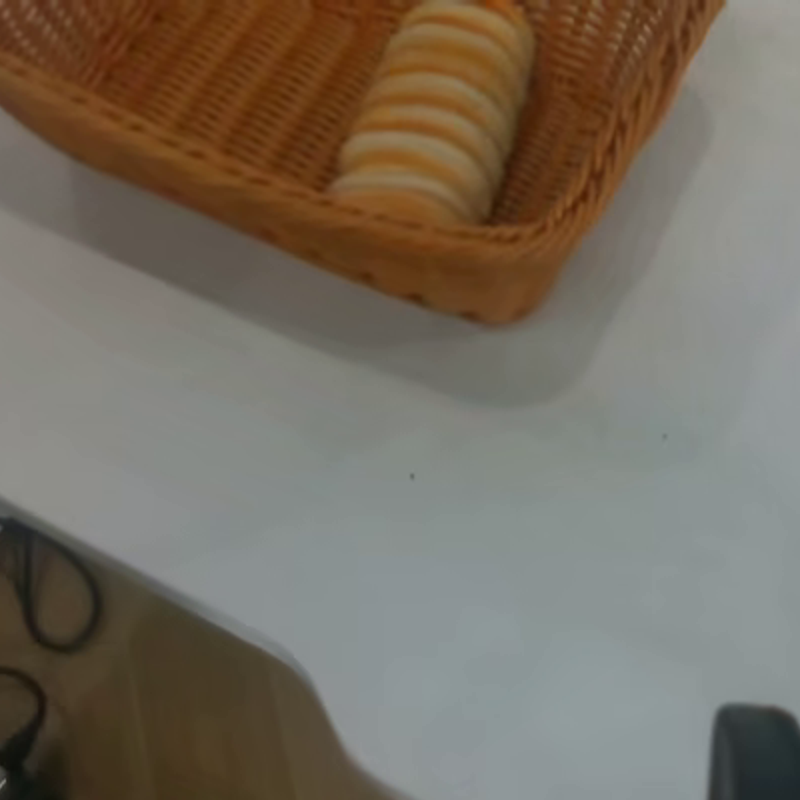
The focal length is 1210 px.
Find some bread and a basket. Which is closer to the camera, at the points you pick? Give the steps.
Bread: pixel (427, 149), depth ~ 47.3 cm
Basket: pixel (217, 105), depth ~ 55.6 cm
Comparison: 47.3 < 55.6
Closer to the camera: bread
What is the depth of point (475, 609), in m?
0.456
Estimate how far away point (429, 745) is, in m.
0.432
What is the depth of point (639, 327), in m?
0.515
